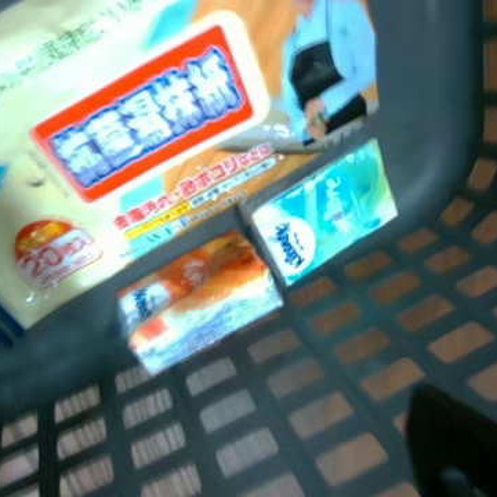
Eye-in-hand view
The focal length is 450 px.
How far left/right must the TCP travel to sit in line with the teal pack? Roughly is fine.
right by 7 cm

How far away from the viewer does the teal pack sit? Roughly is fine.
approx. 23 cm

